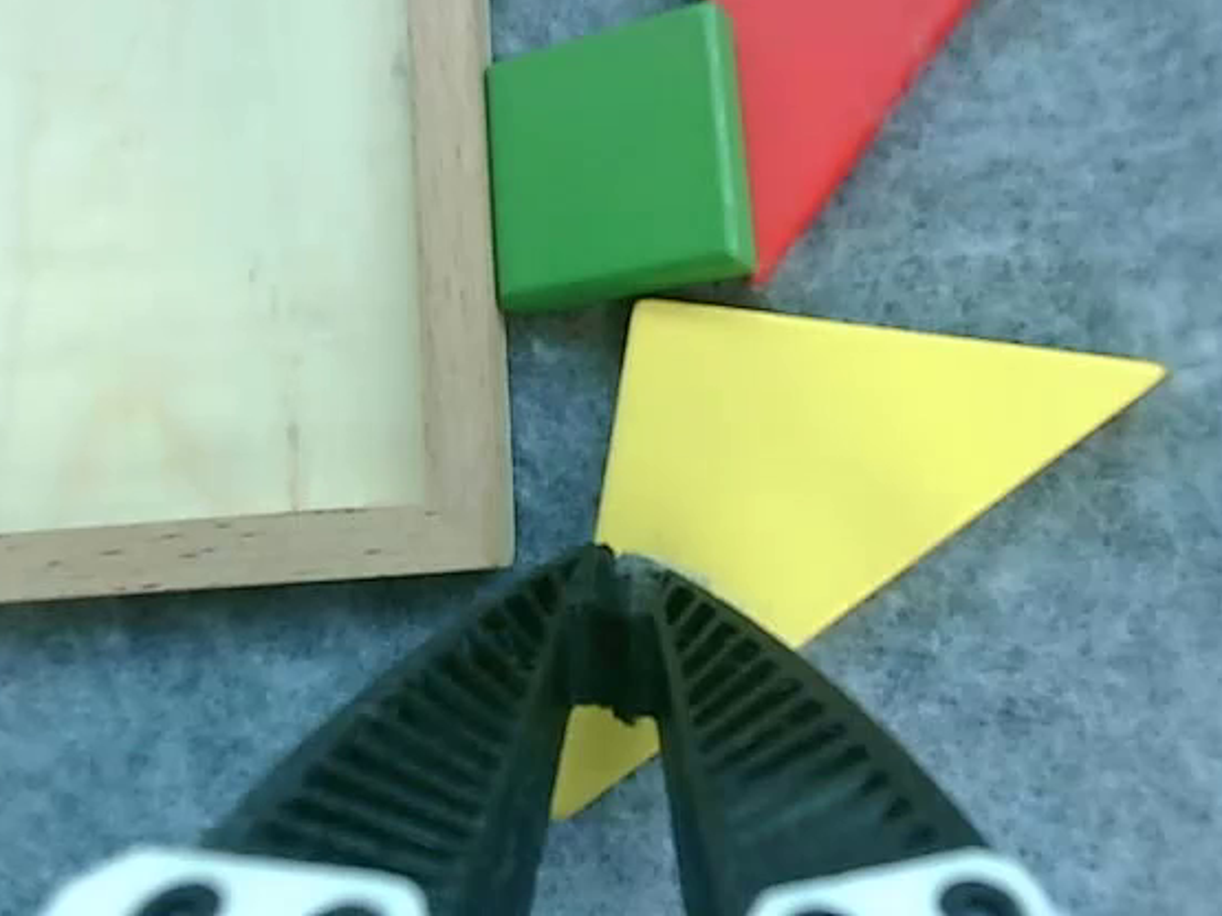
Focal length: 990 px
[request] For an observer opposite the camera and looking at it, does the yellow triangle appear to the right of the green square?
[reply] No.
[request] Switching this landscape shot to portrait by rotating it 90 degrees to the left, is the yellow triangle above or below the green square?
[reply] Above.
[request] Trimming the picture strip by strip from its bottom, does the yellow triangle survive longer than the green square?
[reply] No.
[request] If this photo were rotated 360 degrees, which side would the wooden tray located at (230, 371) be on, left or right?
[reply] Left.
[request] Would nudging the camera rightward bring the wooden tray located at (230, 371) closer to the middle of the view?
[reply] No.
